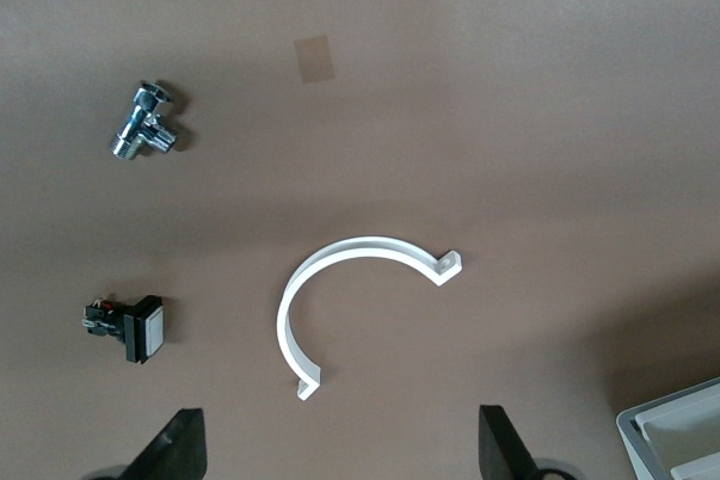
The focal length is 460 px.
For a straight-on approach to the whole white curved clip at (440, 270), shift the end effector 6.5cm right and 1.8cm up.
